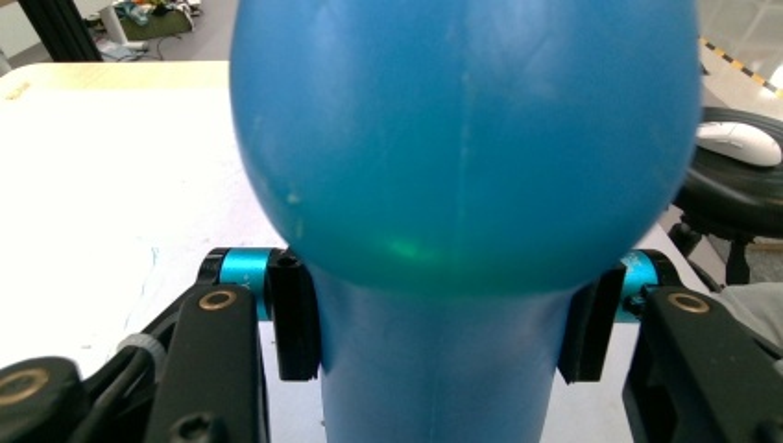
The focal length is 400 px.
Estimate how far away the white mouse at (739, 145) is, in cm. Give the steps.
Actual size ≈ 5.1 cm
Endpoints: (735, 158), (746, 124)
Size in pixels = √((746 − 735)² + (158 − 124)²) = 36 px
Distance = focal length × actual size ÷ size in pixels = 400 × 5.1 ÷ 36 = 56.7 cm
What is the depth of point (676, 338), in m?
0.062
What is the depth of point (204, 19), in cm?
243.7
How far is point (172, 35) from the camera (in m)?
2.218
